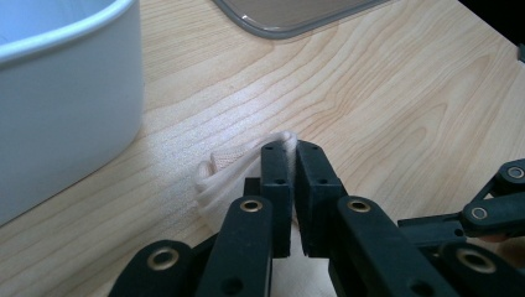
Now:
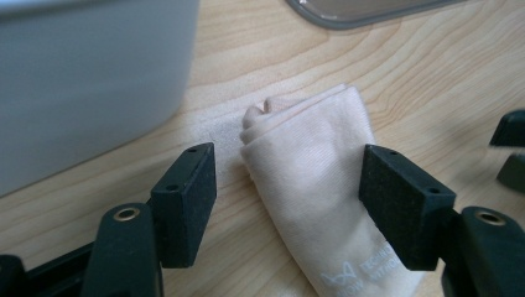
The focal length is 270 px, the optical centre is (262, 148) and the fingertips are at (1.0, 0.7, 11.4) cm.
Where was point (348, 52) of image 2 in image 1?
[293, 58]
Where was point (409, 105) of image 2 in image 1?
[354, 99]
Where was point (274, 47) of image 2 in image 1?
[223, 63]
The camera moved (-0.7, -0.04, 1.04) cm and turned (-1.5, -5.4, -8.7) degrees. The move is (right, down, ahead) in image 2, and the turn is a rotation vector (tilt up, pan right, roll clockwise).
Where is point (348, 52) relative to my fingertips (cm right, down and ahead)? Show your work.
Match in image 1: (293, 58)
Lens distortion: small
Without the rotation = (293, 58) rotated by (1.5, 5.4, 8.7) degrees = (334, 56)
Disparity in x = 334 - 348 = -14 px
Pixels from centre = 334 - 262 = 72 px
Depth = (focal length × move right - pixels from centre × move ahead) / disparity = (270 × (-0.7) - 72 × 1.04) / (-14) = (-189 - 74.88) / (-14) = -263.88 / (-14) = 18.8 cm
Right of the camera = (x - centre x) × depth / focal length = (348 - 262) × 18.8 / 270 = 6.0 cm
Down from the camera = (y - centre y) × depth / focal length = (52 - 148) × 18.8 / 270 = -6.7 cm
From the fingertips = (right, down, depth) - fingertips = (6.0, -6.7, 18.8) - (1.0, 0.7, 11.4) = (5.0, -7.4, 7.4) cm
If I closed now, would that point be between the fingertips? no
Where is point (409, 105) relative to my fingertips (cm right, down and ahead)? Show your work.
Match in image 1: (354, 99)
Lens distortion: small
Without the rotation = (354, 99) rotated by (1.5, 5.4, 8.7) degrees = (391, 107)
Disparity in x = 391 - 409 = -18 px
Pixels from centre = 391 - 262 = 129 px
Depth = (focal length × move right - pixels from centre × move ahead) / disparity = (270 × (-0.7) - 129 × 1.04) / (-18) = (-189 - 134.16) / (-18) = -323.16 / (-18) = 18.0 cm
Right of the camera = (x - centre x) × depth / focal length = (409 - 262) × 18.0 / 270 = 9.8 cm
Down from the camera = (y - centre y) × depth / focal length = (105 - 148) × 18.0 / 270 = -2.9 cm
From the fingertips = (right, down, depth) - fingertips = (9.8, -2.9, 18.0) - (1.0, 0.7, 11.4) = (8.8, -3.6, 6.6) cm
If I closed now, would that point be between the fingertips? no
